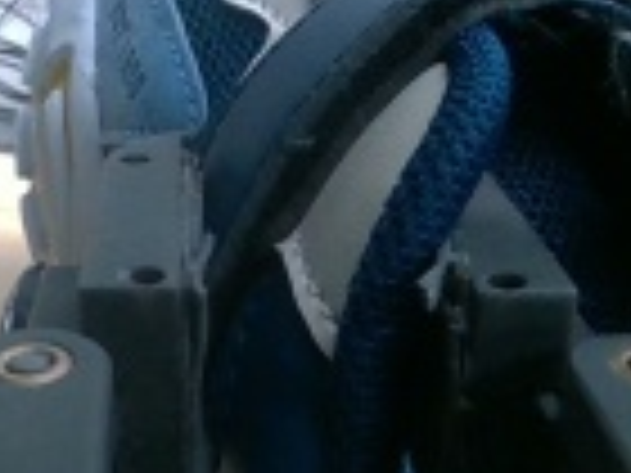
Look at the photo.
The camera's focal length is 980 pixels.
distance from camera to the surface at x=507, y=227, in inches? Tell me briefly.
In this image, the depth of the surface at x=507, y=227 is roughly 3.6 in.
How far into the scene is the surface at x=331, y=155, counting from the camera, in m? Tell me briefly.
From the viewpoint of this photo, the surface at x=331, y=155 is 0.090 m away.
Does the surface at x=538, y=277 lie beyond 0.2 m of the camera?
Nope
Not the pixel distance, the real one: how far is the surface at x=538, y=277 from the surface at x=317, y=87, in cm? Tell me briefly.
The straight-line distance between the surface at x=538, y=277 and the surface at x=317, y=87 is 2.5 cm.
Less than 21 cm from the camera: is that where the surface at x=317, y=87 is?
Yep
